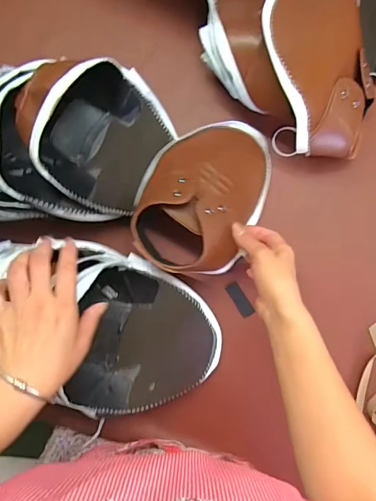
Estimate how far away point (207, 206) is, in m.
0.52
